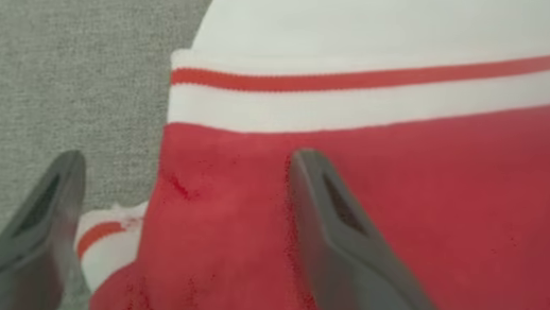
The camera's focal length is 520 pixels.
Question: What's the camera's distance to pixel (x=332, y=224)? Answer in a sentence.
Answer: Measured from the camera, pixel (x=332, y=224) is 0.091 m away.

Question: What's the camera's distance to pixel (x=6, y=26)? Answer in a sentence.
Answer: Measured from the camera, pixel (x=6, y=26) is 0.155 m away.

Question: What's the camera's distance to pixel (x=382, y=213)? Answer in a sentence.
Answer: Measured from the camera, pixel (x=382, y=213) is 0.123 m away.

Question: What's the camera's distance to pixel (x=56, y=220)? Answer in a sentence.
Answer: Measured from the camera, pixel (x=56, y=220) is 0.084 m away.

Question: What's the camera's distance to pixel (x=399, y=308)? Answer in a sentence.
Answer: Measured from the camera, pixel (x=399, y=308) is 0.076 m away.

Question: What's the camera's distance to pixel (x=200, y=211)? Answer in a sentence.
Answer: Measured from the camera, pixel (x=200, y=211) is 0.117 m away.

